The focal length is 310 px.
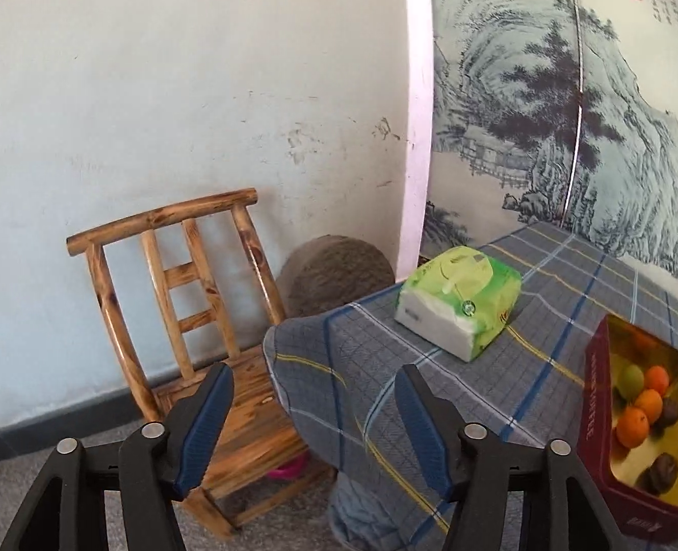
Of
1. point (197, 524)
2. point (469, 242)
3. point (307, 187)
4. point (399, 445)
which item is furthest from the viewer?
point (469, 242)

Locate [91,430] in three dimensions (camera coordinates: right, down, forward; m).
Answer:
(-0.795, 0.505, 0.688)

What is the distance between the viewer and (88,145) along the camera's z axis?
464 mm

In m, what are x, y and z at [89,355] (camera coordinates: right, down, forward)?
(-0.678, 0.214, 0.638)

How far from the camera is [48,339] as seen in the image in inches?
21.22

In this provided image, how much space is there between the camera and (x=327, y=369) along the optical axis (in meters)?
0.333

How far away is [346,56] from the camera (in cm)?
75.1

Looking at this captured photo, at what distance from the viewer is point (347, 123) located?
0.865 metres

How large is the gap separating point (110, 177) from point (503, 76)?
1068mm

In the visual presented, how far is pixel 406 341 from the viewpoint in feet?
1.001

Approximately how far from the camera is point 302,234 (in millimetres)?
934

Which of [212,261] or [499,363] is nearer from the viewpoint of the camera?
[499,363]

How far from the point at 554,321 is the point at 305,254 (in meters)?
0.703

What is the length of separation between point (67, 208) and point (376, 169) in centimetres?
91.4

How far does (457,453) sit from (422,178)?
1.113 metres

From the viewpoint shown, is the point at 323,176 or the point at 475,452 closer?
the point at 475,452

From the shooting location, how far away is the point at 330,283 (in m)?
0.889

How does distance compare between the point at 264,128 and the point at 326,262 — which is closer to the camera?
the point at 264,128

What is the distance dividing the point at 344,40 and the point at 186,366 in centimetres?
94.6

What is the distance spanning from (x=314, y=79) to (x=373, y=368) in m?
0.774

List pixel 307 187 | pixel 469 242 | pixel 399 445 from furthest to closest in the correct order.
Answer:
pixel 469 242 → pixel 307 187 → pixel 399 445

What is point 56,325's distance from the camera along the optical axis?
0.548 m

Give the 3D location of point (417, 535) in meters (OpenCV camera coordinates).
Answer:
(0.075, 0.223, 0.196)
